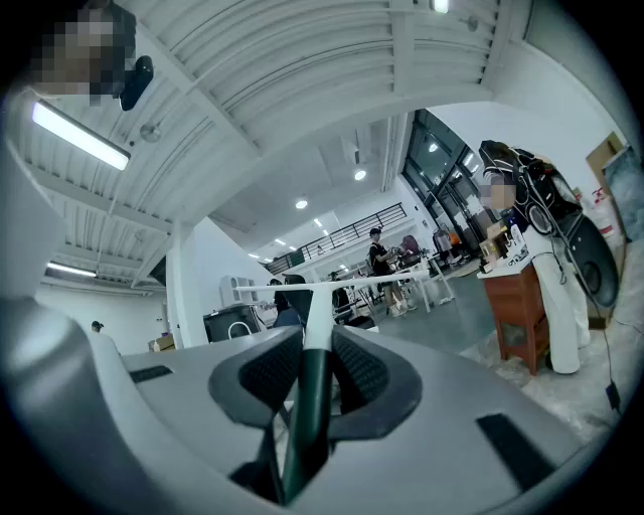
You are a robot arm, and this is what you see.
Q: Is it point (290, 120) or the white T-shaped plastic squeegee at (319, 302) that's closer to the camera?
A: The white T-shaped plastic squeegee at (319, 302) is nearer the lens.
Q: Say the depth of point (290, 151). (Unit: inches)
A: Roughly 58.7 inches from the viewpoint.
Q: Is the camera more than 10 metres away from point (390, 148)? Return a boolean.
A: false
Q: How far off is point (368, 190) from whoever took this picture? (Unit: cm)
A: 690.5 centimetres from the camera.
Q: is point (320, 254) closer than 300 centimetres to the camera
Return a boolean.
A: false
